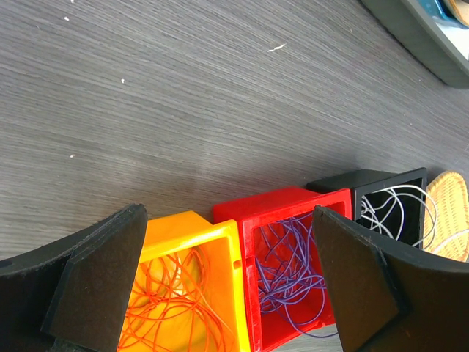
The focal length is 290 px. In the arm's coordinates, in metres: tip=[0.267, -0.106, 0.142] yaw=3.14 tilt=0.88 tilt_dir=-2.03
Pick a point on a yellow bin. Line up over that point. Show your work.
Yellow bin: pixel (210, 326)
Spot straight below the gripper: (163, 183)
Offset right in the picture: about 0.039 m
Offset up in the picture: about -0.145 m
Picture right, in the arm's axes = (cos(yaw), sin(yaw)) = (cos(3.14), sin(3.14)) = (-1.000, 0.002)
Picture up, in the arm's axes = (-sin(yaw), cos(yaw)) = (-0.002, -1.000)
Move = offset right * picture right + offset up * picture up = 0.039 * (-1.000, 0.002) + (-0.145) * (-0.002, -1.000) = (-0.039, 0.145) m
Target = tip + move = (0.267, -0.106) + (-0.039, 0.145) = (0.228, 0.039) m
Distance to move = sqrt((-0.039)^2 + 0.145^2) = 0.150 m
Already lined up (within 0.02 m)? 0.150 >= 0.02, so no
